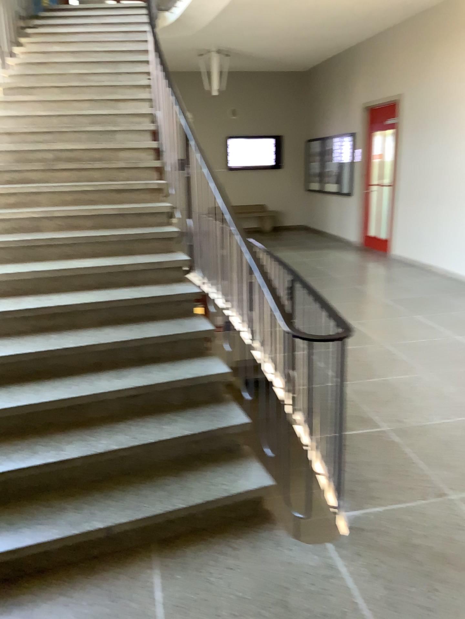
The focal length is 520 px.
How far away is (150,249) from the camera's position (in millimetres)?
3625

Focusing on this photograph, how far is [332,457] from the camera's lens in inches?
90.6

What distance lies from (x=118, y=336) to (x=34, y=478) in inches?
37.0

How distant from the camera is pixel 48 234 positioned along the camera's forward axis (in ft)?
12.1

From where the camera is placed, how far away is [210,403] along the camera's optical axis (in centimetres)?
274

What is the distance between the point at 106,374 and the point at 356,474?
1.40m

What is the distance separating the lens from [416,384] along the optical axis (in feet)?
11.8

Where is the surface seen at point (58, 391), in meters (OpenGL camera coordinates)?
(-0.89, -0.46, -2.64)

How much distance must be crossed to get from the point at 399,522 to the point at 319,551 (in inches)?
16.2

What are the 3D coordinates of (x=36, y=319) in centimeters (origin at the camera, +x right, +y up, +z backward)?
(-114, -10, -301)

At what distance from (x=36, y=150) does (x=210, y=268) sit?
2359 mm

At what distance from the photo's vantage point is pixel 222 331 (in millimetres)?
3078

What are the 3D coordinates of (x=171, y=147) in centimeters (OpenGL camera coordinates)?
(-44, 116, -386)

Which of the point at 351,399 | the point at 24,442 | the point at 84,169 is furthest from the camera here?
the point at 84,169

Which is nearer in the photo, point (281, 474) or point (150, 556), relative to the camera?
point (150, 556)

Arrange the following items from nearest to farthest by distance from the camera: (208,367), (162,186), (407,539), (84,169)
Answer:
1. (407,539)
2. (208,367)
3. (162,186)
4. (84,169)

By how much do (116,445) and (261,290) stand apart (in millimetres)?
988

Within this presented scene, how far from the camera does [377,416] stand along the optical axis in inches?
125

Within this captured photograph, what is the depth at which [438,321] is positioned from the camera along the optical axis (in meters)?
4.91

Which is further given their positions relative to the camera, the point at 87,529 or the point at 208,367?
the point at 208,367

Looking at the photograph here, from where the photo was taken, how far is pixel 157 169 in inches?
166

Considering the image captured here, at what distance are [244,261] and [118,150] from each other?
2.41 m

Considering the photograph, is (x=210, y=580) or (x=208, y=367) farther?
(x=208, y=367)
